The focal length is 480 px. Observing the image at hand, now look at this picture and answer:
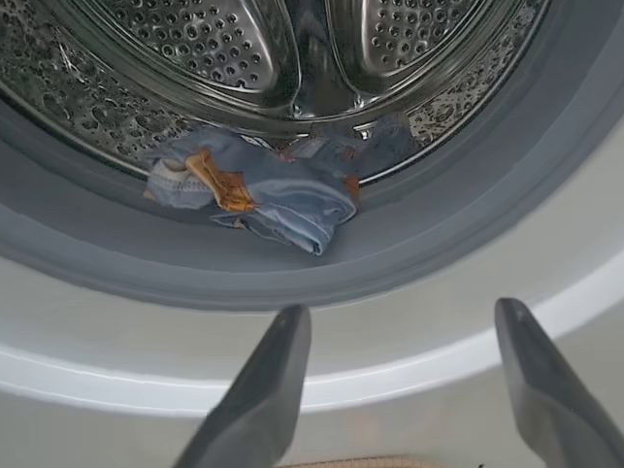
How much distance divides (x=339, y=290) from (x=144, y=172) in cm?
12.9

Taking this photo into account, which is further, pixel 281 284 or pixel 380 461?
pixel 380 461

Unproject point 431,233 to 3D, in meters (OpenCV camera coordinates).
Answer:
(0.055, 0.000, 0.217)

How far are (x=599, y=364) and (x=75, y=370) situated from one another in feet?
0.989

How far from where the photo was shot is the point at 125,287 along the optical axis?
0.242 meters

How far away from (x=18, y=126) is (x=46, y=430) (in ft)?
0.556

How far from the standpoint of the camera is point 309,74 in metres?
0.505

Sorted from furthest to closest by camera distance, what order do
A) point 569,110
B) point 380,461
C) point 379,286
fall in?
point 380,461 > point 379,286 > point 569,110

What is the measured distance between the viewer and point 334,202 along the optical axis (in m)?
0.246

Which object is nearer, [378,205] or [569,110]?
[569,110]

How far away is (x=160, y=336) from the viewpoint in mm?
266

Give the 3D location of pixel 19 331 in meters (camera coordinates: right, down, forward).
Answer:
(-0.147, 0.050, 0.263)

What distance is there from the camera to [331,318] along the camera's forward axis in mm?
258

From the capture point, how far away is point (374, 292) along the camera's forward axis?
0.804 ft

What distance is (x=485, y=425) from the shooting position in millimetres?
309

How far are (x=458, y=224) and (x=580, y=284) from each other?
0.084 meters

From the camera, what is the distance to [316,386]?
285 millimetres

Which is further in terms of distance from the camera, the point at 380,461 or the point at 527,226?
the point at 380,461

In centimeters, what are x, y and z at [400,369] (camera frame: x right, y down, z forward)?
(5.2, 8.1, 27.5)

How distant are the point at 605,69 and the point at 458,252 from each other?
101 mm

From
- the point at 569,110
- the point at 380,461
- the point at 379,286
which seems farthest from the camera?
the point at 380,461

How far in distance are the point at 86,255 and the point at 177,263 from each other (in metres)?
0.038

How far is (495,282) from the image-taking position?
24.1 cm
